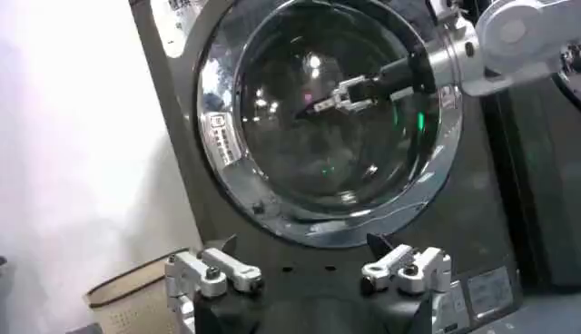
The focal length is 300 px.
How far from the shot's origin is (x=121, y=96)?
135.2cm

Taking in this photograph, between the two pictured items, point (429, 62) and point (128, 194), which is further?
point (128, 194)

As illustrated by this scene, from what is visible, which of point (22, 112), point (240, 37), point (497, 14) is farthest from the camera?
point (22, 112)

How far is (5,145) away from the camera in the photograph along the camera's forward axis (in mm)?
1263

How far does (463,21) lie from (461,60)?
0.046 meters

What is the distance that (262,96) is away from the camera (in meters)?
0.641

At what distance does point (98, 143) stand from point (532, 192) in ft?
5.167

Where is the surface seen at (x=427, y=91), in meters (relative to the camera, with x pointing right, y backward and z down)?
(0.186, -0.409, -0.109)

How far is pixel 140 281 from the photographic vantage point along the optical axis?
1085 millimetres

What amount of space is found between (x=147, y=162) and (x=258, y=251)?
0.969 m

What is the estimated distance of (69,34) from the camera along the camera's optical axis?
4.290 feet

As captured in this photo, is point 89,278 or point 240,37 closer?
point 240,37

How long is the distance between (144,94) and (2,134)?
0.591 m

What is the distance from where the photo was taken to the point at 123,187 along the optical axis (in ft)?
4.439

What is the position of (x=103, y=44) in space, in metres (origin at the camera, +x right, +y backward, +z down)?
(-0.848, -1.338, -0.567)

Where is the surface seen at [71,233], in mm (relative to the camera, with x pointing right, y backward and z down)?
(-972, -1312, 277)

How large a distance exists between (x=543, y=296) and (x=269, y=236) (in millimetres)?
686

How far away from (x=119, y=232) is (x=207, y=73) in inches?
42.97

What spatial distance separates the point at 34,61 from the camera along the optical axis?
128.0cm

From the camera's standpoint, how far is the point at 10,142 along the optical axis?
126.6 cm

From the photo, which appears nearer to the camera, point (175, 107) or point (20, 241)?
point (175, 107)

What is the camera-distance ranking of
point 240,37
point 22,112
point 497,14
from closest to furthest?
1. point 497,14
2. point 240,37
3. point 22,112

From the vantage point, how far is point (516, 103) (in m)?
0.682
